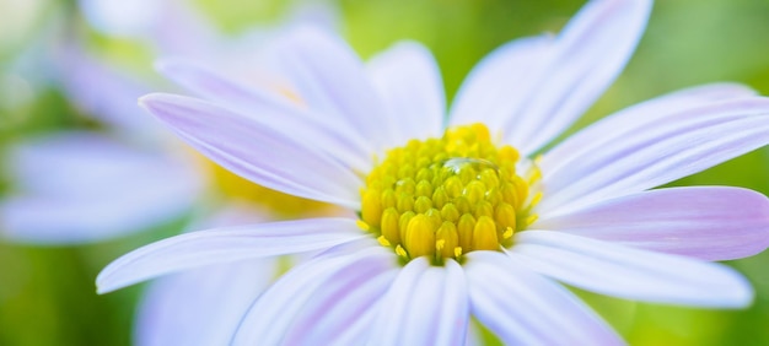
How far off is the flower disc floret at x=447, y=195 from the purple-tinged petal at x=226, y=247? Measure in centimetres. About 1.7cm apart.
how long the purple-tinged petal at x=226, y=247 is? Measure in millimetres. Approximately 15mm.
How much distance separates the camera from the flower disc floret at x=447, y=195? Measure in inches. The flower disc floret at x=447, y=195 sits about 3.7in away.
